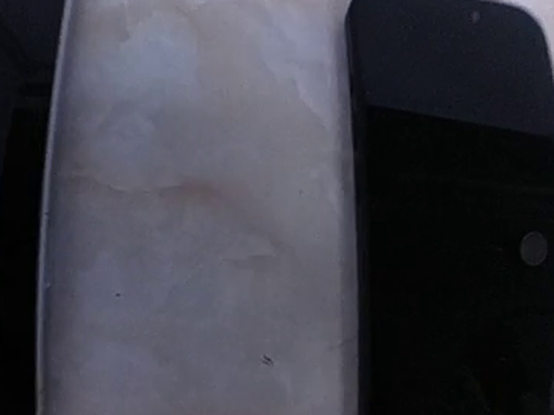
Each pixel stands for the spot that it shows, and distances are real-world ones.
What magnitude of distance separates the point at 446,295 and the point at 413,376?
2.4 cm

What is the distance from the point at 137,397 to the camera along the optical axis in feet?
0.431

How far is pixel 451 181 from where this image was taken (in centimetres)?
14.8

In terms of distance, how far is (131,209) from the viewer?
0.461ft

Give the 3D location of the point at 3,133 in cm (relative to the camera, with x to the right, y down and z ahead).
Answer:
(-7.3, -2.0, 13.0)

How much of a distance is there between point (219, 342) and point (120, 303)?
1.10 inches

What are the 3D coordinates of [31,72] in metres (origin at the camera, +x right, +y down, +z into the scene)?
(-0.067, -0.037, 0.133)

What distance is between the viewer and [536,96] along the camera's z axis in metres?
0.158

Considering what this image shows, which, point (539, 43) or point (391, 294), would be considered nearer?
point (391, 294)

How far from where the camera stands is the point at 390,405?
0.439 feet

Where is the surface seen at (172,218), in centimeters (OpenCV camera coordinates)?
(-2.8, 0.3, 14.2)

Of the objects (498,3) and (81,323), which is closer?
(81,323)

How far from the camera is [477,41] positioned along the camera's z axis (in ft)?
0.518

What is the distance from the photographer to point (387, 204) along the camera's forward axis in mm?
143

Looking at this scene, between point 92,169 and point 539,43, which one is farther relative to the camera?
point 539,43

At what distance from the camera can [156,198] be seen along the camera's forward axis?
0.142m

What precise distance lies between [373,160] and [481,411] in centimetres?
7.8

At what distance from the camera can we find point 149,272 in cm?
13.8

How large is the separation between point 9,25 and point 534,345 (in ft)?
0.587

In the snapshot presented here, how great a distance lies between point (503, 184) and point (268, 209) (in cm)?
7.0
